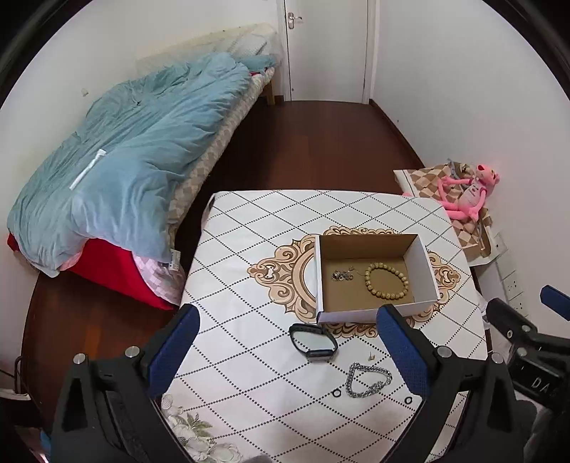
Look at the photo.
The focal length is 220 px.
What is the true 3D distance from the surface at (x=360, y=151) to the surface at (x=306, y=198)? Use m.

Roughly 1.169 m

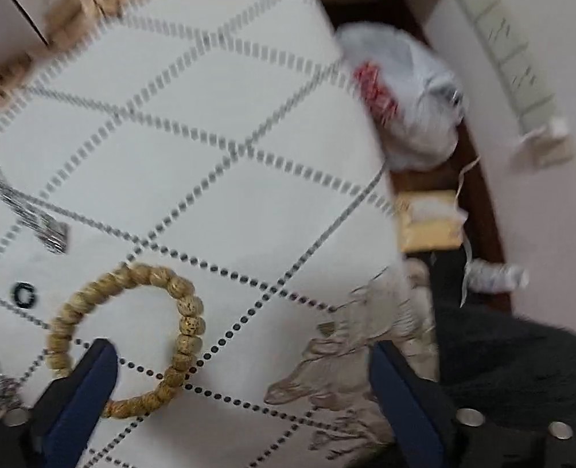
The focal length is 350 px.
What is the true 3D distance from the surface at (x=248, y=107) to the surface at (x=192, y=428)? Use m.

Roughly 0.161 m

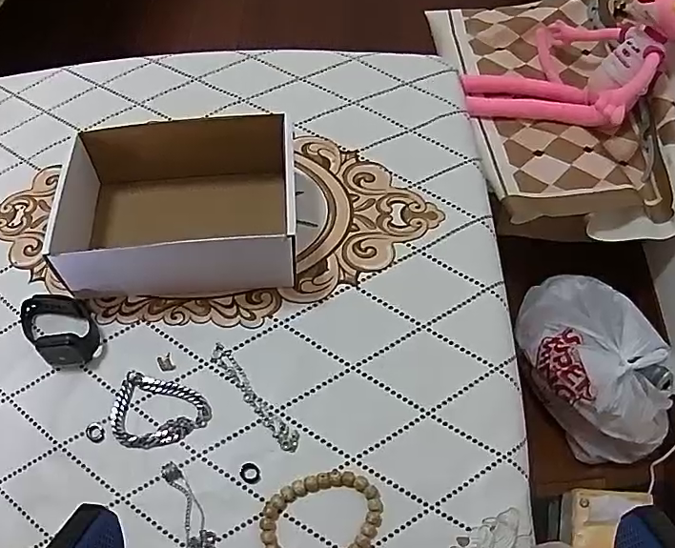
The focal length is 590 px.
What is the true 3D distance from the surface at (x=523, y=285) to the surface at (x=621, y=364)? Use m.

Roughly 0.251 m

